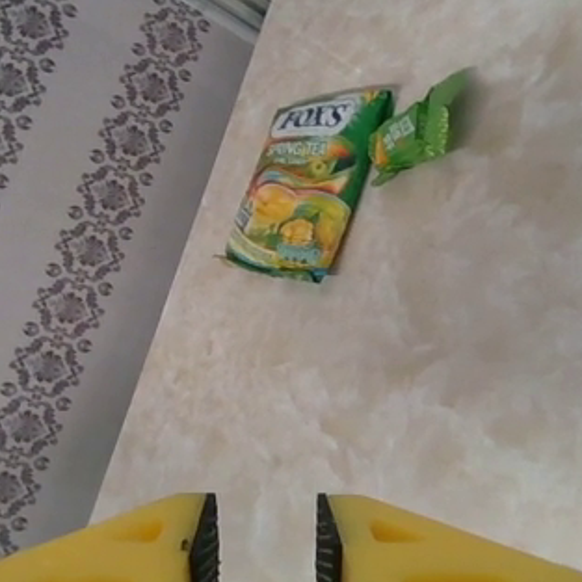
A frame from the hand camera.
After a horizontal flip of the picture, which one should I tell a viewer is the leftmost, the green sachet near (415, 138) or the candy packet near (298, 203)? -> the green sachet
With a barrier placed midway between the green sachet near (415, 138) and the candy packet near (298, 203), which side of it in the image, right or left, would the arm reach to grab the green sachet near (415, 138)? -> right
